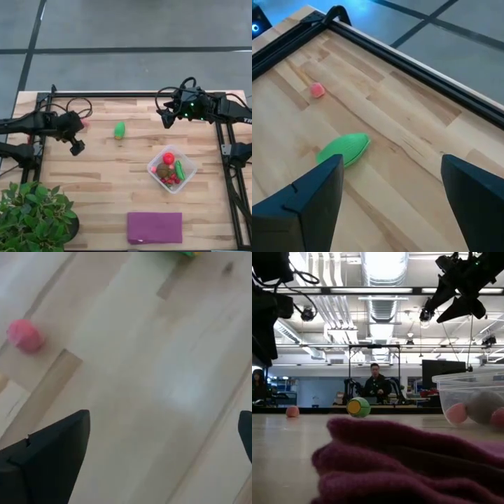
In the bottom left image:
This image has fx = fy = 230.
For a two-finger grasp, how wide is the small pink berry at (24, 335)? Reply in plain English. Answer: 3.4 cm or so.
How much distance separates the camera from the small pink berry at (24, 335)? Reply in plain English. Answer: 20.8 cm from the camera.
